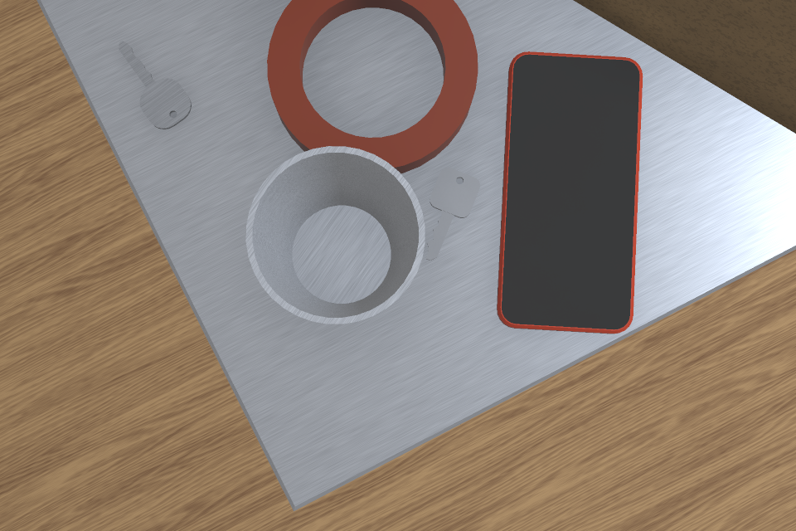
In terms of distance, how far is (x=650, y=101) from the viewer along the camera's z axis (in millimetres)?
720

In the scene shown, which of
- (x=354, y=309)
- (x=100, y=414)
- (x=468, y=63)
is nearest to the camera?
(x=354, y=309)

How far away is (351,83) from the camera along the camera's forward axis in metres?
0.72

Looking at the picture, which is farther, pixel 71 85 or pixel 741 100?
pixel 71 85

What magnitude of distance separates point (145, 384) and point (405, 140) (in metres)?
0.81

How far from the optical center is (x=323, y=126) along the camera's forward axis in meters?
0.69

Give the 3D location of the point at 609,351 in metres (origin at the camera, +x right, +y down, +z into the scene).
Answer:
(0.227, 0.092, 1.438)

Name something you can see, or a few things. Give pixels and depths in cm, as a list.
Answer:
- cup [335,235]: 70.7 cm
- phone [570,192]: 70.7 cm

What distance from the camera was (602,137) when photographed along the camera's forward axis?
0.71m

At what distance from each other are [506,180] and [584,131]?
0.162 ft

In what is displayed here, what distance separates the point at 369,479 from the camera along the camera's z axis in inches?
56.00

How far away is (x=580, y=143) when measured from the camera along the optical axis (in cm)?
70.9

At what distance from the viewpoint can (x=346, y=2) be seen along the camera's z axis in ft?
2.31

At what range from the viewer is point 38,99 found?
4.784 feet

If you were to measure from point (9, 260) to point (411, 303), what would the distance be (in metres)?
0.85

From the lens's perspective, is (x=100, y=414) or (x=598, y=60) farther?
(x=100, y=414)

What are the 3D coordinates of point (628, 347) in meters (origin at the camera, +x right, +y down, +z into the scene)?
(0.248, 0.088, 1.439)

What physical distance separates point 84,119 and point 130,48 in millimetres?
766
